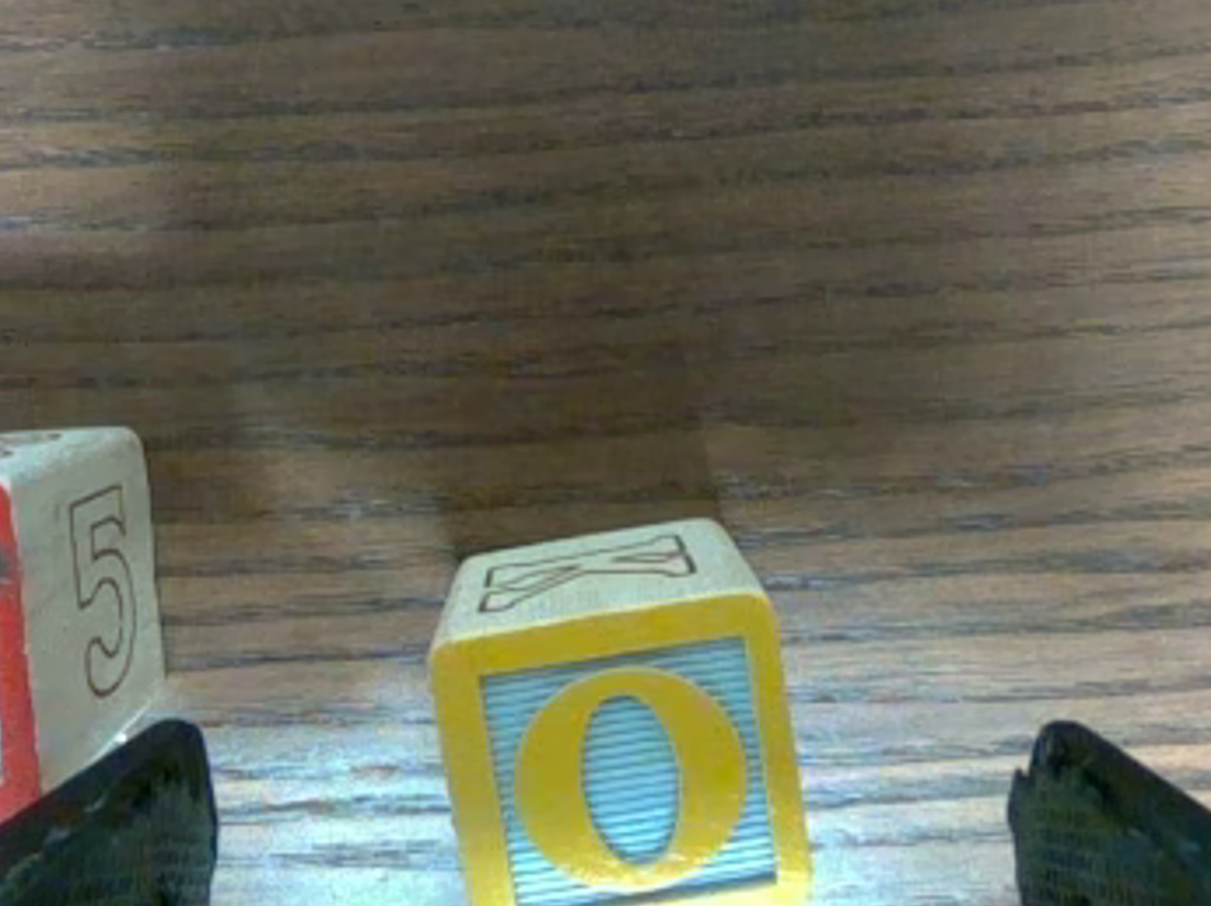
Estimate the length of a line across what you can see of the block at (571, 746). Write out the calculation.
Actual size: about 2.9 cm
Edges: (445, 768), (787, 711)
Size in pixels = sqrt((787 - 445)^2 + (768 - 711)^2) = 347 px
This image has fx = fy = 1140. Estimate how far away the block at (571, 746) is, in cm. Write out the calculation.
Depth = focal length * actual size / size in pixels = 1140 * 2.9 / 347 = 9.5 cm
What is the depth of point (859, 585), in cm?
12.5
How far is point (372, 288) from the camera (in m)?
0.12
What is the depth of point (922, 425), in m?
0.12
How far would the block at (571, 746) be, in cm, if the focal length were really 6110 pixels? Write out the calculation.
Depth = focal length * actual size / size in pixels = 6110 * 2.9 / 347 = 51.1 cm
